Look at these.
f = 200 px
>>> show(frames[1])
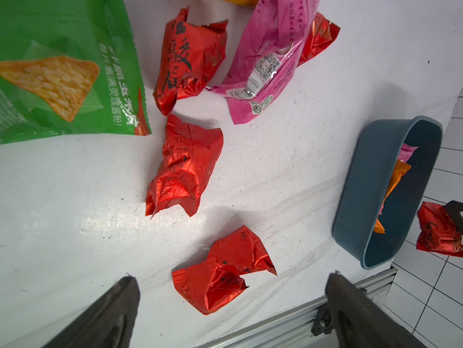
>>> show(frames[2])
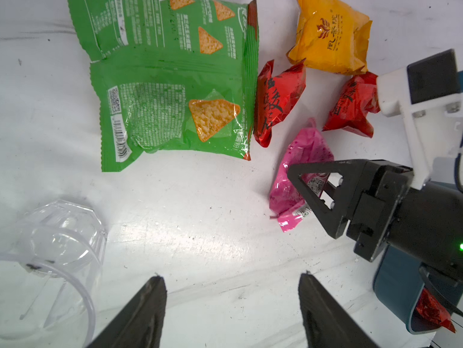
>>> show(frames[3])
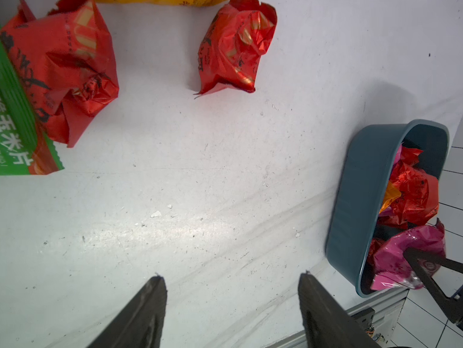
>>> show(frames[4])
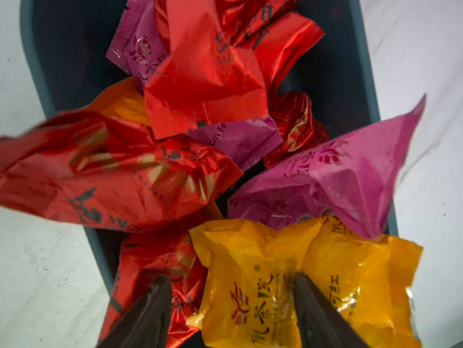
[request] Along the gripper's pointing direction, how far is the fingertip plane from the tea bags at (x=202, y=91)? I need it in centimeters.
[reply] Around 2.1 centimetres
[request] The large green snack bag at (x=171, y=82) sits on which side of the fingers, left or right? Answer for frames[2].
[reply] Left
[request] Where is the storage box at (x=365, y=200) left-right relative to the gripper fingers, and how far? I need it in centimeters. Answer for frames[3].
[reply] Right 18.5 centimetres
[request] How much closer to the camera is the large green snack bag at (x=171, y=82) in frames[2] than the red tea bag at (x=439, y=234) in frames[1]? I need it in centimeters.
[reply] 13.9 centimetres
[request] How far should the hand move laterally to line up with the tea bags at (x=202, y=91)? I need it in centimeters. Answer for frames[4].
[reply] Left 0.8 centimetres
